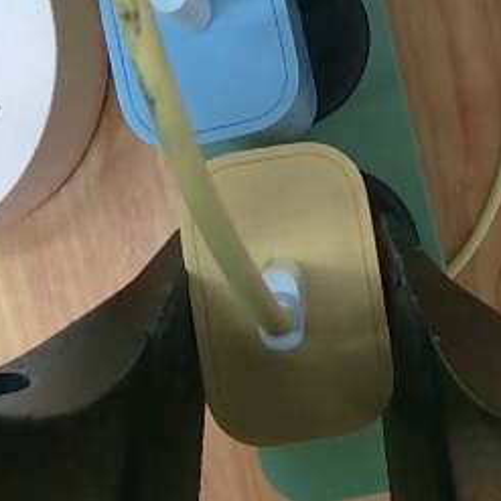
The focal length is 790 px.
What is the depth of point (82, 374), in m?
0.079
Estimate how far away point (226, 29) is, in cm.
11.3
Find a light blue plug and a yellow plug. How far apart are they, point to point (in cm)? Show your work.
Light blue plug: pixel (240, 67), depth: about 11.3 cm
Yellow plug: pixel (313, 382), depth: about 10.9 cm
Difference in the image plane: about 4.5 cm
Depth difference = 11.3 - 10.9 = 0.4 cm
Distance = sqrt(difference in the image plane^2 + depth difference^2) = sqrt(4.5^2 + 0.4^2) = 4.5 cm
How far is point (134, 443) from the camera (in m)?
0.074
